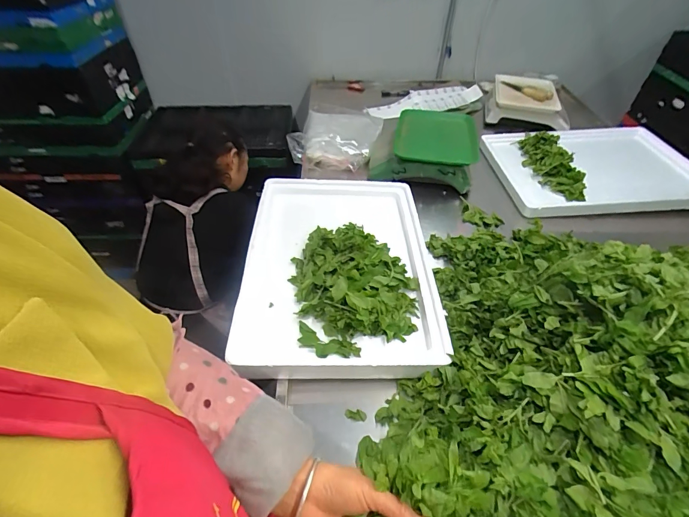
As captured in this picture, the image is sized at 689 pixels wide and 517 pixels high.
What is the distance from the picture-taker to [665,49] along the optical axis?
149.8cm

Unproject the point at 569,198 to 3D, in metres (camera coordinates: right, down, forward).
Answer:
(0.588, -0.156, 0.936)

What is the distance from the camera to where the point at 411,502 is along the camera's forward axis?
34.7 cm

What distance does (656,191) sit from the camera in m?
1.163

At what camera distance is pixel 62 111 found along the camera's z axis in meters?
1.148

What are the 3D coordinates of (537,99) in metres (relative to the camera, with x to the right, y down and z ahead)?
(0.702, -0.580, 1.304)

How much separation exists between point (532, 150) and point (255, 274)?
2.925 feet

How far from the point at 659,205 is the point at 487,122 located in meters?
0.593

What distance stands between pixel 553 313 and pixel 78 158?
1.498 meters

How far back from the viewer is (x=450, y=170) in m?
0.942

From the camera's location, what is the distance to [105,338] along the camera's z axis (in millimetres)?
209

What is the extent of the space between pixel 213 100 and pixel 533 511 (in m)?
1.916

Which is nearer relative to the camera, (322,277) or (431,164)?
(322,277)

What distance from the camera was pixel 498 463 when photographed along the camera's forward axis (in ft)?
1.410

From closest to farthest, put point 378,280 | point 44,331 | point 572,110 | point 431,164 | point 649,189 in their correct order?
point 44,331, point 378,280, point 431,164, point 649,189, point 572,110

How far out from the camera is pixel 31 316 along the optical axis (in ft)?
0.573

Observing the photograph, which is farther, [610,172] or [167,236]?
[610,172]

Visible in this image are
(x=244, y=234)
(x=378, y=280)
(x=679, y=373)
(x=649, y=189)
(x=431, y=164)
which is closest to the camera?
(x=679, y=373)

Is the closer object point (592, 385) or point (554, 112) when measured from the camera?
point (592, 385)

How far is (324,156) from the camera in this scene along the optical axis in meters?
1.019

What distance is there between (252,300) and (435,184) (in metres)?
0.589

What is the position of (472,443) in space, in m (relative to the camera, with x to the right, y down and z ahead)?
(0.161, 0.233, 0.452)

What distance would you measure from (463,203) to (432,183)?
0.099 metres
